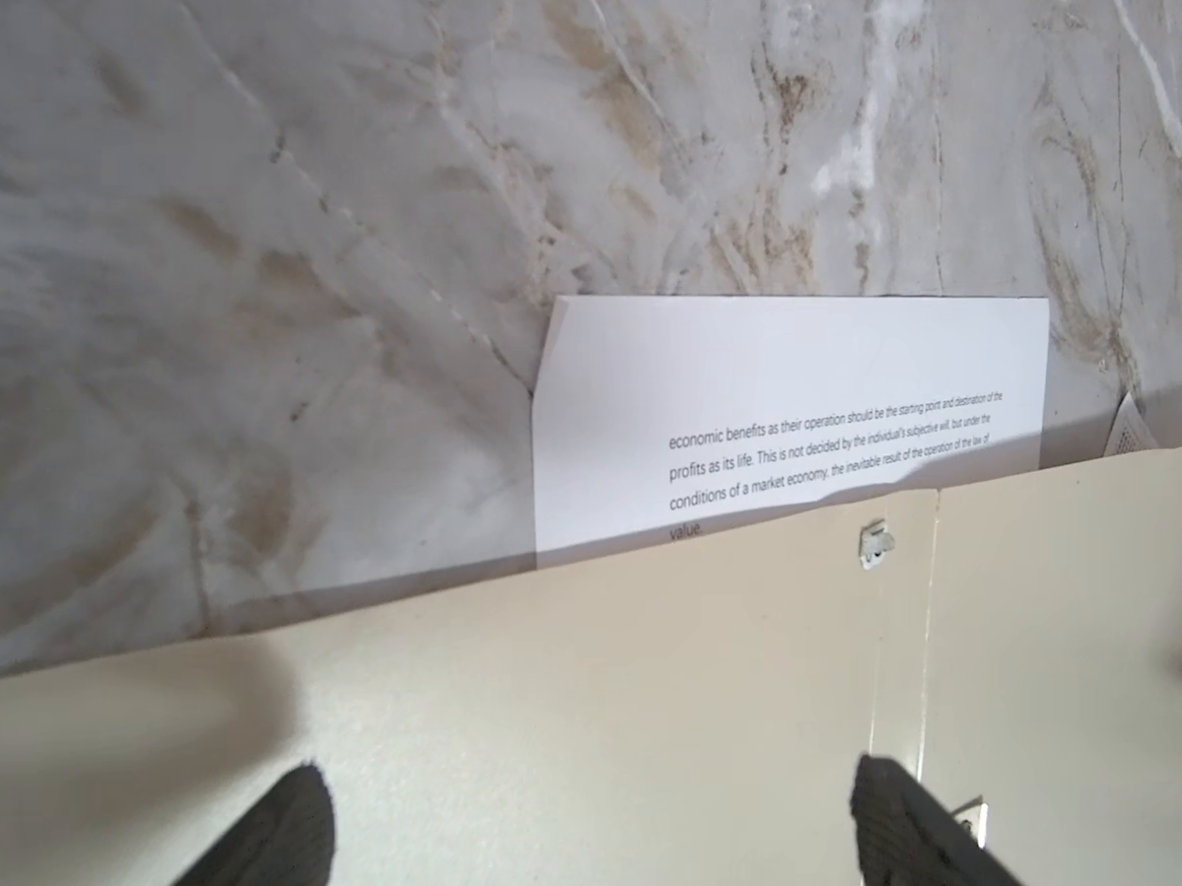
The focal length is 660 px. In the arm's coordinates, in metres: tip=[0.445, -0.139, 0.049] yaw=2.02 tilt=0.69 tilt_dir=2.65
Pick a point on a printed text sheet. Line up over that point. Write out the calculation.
Printed text sheet: at (787, 379)
Going straight down, the gripper lands at: (479, 705)
Gap right in the picture ≈ 0.083 m
Gap up in the picture ≈ 0.055 m
Picture right, in the arm's axes = (cos(yaw), sin(yaw)) = (cos(2.02), sin(2.02)) = (-0.434, 0.901)
Picture up, in the arm's axes = (-sin(yaw), cos(yaw)) = (-0.901, -0.434)
Move = gap right × picture right + gap up × picture up = 0.083 × (-0.434, 0.901) + 0.055 × (-0.901, -0.434) = (-0.086, 0.051) m
Target = tip + move = (0.445, -0.139) + (-0.086, 0.051) = (0.359, -0.088) m
Length of the move = √((-0.086)² + 0.051²) = 0.100 m
Lined up before the move (within 0.02 m)? 0.100 ≥ 0.02, so no
